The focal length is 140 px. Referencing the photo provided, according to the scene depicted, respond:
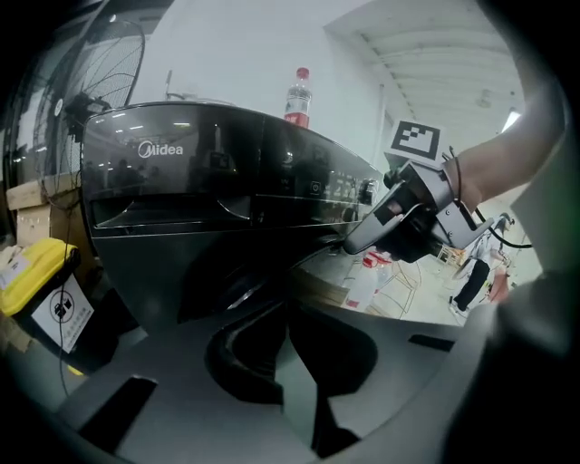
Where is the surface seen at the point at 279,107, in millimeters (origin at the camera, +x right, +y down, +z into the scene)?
(-54, -852, 732)

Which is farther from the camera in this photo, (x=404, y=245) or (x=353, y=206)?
(x=353, y=206)

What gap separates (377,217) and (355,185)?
0.485 ft

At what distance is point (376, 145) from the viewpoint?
140.4 centimetres

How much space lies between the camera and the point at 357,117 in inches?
43.08

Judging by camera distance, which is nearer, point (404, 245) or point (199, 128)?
point (199, 128)

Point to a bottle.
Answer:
(297, 96)

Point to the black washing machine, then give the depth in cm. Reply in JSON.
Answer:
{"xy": [180, 191], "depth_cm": 11.2}

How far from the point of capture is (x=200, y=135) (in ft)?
0.336

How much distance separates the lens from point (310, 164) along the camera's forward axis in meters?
0.180

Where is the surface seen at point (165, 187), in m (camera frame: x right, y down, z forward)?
(-0.117, -0.044, 0.102)

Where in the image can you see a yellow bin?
(40, 280)

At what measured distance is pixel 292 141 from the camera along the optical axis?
0.154 m

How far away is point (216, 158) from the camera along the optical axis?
11.9 centimetres

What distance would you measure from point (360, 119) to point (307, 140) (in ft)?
5.409

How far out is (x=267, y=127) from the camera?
132mm

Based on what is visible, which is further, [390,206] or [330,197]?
[330,197]

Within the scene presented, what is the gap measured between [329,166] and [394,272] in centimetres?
138.5

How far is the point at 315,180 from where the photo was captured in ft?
0.637

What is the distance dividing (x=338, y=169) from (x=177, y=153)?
8.87 inches
